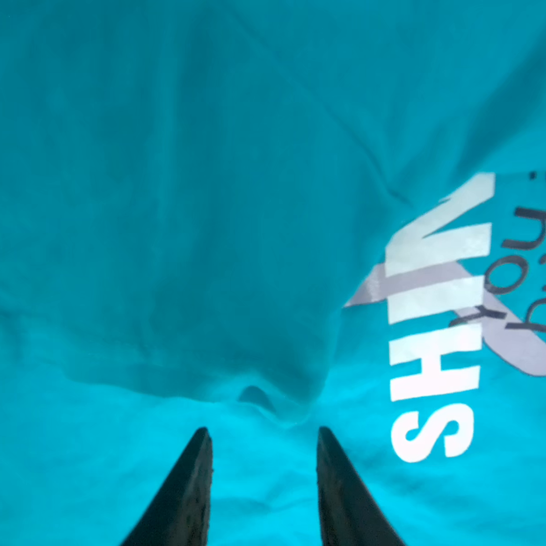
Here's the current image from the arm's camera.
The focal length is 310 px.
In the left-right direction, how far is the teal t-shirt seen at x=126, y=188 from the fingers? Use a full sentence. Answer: Lining my fingers up with the teal t-shirt seen at x=126, y=188 takes a sideways move of 3.8 centimeters left.
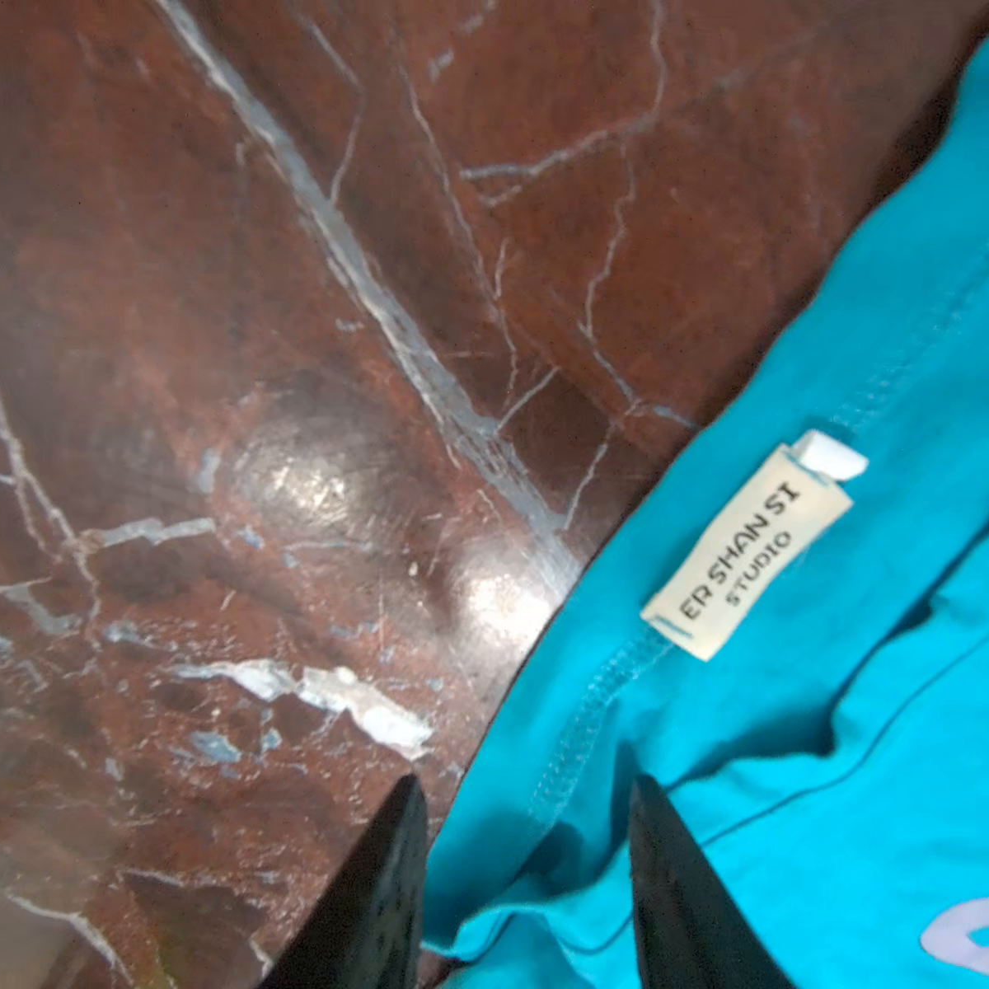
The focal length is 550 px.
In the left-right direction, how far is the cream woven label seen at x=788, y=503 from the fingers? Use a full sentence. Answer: Lining my fingers up with the cream woven label seen at x=788, y=503 takes a sideways move of 4.7 centimeters right.
